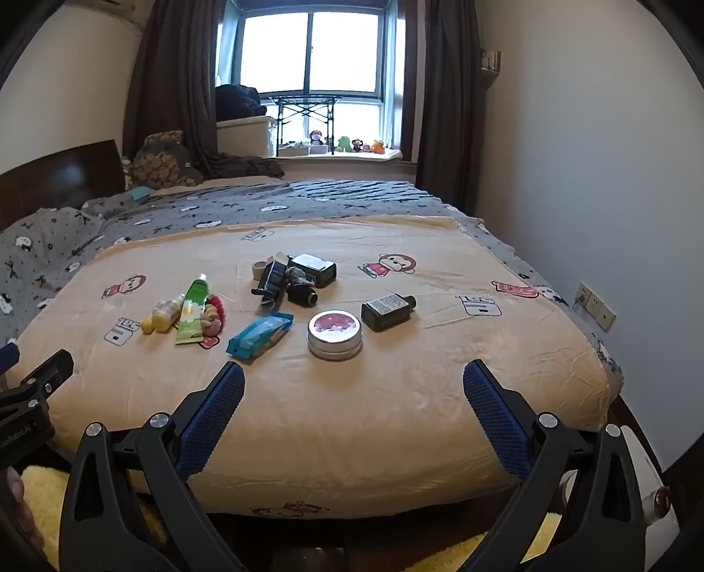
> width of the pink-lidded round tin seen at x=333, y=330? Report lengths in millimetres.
About 64 mm.
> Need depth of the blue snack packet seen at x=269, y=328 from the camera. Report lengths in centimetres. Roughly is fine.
About 33 cm.
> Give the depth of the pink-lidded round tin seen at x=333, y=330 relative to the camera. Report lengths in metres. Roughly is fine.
About 0.32 m.
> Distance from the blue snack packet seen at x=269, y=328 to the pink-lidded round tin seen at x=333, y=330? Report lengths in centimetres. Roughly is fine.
About 8 cm.
